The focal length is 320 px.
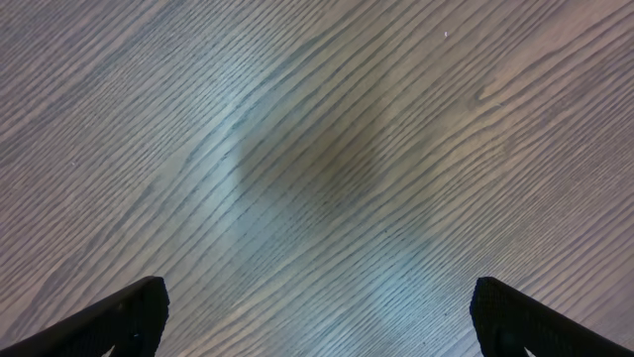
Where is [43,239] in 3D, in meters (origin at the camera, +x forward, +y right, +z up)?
(0.251, -0.214, -0.049)

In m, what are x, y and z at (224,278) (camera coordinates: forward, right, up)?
(0.269, -0.075, -0.084)

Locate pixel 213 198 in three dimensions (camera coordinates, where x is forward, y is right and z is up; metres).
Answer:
(0.257, -0.081, -0.017)

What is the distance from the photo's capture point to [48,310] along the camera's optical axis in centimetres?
26.0

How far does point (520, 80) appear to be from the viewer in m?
0.26

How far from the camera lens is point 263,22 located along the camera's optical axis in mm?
239

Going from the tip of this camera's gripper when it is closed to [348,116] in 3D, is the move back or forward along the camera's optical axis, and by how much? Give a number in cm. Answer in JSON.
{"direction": "forward", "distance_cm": 16.1}

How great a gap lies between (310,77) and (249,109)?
0.05 m

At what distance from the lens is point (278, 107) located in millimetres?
250

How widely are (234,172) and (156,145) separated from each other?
0.06 metres

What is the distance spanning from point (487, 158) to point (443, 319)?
0.496 ft

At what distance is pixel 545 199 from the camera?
0.927ft

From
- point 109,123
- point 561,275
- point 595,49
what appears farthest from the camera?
point 561,275

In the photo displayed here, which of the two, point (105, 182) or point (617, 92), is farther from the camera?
point (617, 92)

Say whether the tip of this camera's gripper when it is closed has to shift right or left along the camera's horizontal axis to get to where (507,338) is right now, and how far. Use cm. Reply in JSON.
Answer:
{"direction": "right", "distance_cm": 4.8}

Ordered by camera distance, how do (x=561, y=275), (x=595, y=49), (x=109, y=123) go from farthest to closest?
(x=561, y=275)
(x=595, y=49)
(x=109, y=123)

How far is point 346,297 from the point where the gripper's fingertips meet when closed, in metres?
0.20

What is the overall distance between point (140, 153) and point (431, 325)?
11.45 inches

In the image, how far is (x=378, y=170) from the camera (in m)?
0.27

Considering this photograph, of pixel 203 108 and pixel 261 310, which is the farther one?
pixel 261 310

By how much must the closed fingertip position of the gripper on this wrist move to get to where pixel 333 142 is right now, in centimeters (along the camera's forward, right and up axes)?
(16.3, 1.6, 6.3)

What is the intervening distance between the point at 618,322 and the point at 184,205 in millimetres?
419

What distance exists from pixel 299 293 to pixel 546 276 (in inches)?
9.00

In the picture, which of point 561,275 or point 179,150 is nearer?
point 179,150

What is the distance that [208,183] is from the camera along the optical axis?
0.836 feet

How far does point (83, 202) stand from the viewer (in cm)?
24.9

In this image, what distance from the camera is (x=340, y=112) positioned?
0.25 m
